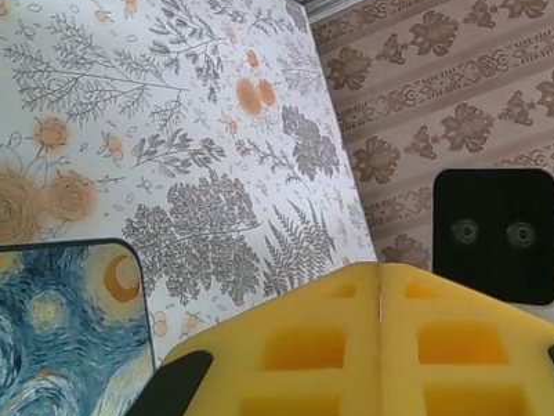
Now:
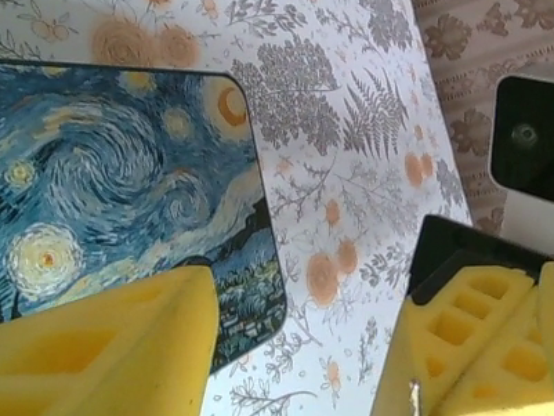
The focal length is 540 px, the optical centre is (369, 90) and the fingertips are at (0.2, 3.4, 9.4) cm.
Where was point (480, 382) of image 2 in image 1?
out of view
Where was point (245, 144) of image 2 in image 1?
[135, 323]
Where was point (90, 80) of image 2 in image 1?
out of view
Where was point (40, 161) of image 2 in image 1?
out of view
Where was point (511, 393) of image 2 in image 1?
out of view
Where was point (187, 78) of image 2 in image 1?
[66, 251]
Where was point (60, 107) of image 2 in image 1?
out of view
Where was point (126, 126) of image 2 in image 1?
out of view
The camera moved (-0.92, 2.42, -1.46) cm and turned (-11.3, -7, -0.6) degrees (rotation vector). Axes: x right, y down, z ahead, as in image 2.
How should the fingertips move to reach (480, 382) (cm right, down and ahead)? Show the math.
Match in image 1: out of view, so can't triangulate
Estimated depth ~ 11.9 cm
Right of the camera = (x - centre x) * depth / focal length = (480 - 369) * 11.9 / 540 = 2.4 cm
Down from the camera = (y - centre y) * depth / focal length = (382 - 90) * 11.9 / 540 = 6.4 cm
From the fingertips = (right, down, depth) - fingertips = (2.4, 6.4, 11.9) - (0.2, 3.4, 9.4) = (2.2, 3.0, 2.5) cm
Between the fingers? no
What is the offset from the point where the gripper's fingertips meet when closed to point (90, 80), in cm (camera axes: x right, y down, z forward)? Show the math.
Match in image 1: out of view, so can't triangulate
Estimated depth ~ 20.3 cm
Right of the camera = (x - centre x) * depth / focal length = (90 - 369) * 20.3 / 540 = -10.5 cm
Down from the camera = (y - centre y) * depth / focal length = (80 - 90) * 20.3 / 540 = -0.4 cm
From the fingertips = (right, down, depth) - fingertips = (-10.5, -0.4, 20.3) - (0.2, 3.4, 9.4) = (-10.7, -3.8, 10.9) cm
Between the fingers? no
